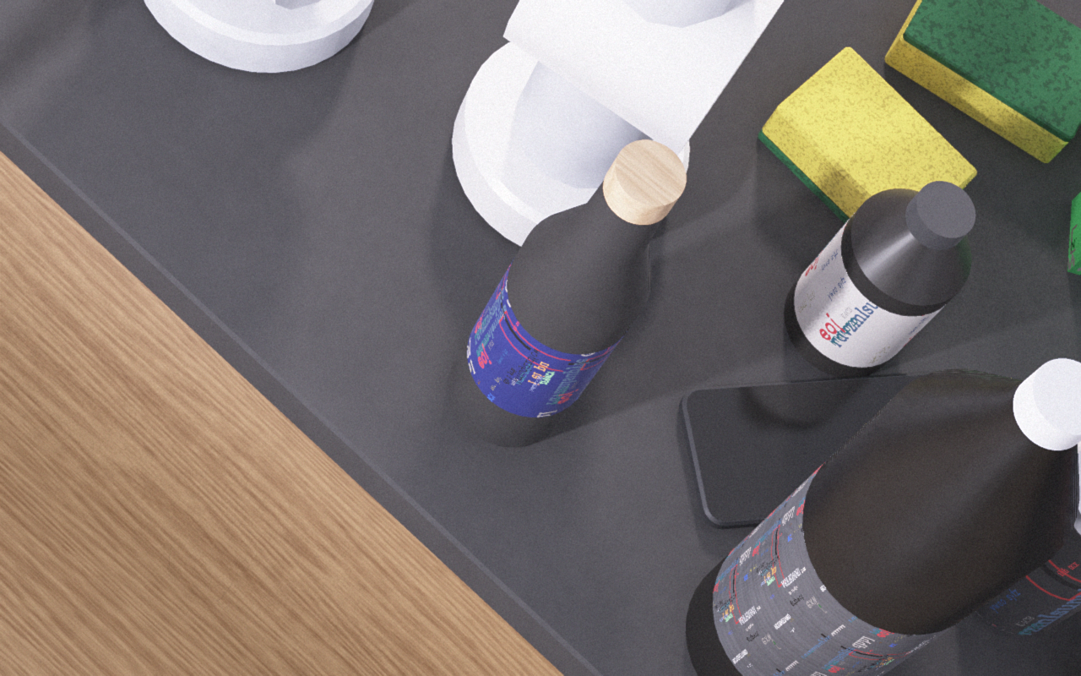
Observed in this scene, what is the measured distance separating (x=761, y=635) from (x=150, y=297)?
2.803 ft

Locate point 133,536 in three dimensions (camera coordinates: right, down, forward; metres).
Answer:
(-0.297, 0.145, 1.687)

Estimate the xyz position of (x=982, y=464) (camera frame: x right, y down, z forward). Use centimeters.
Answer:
(16.6, 4.7, 86.7)

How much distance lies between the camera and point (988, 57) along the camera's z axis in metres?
1.255

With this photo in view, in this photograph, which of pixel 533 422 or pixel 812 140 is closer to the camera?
pixel 533 422

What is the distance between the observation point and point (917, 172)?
1210 mm

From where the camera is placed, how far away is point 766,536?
1015mm

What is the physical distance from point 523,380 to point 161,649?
0.692m

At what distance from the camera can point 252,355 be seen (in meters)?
1.106

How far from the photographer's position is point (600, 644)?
109.2 cm

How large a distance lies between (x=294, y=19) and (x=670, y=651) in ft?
1.183

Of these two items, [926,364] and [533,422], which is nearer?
[533,422]

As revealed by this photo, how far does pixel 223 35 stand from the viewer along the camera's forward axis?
44.70 inches

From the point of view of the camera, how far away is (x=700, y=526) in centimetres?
113.1

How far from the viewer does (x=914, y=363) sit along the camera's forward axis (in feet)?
3.940

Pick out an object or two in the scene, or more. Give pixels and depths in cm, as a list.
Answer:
- bottle (565,302): 98.9 cm

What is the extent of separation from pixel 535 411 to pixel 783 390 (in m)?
0.152

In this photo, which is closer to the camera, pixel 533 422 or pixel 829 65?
pixel 533 422
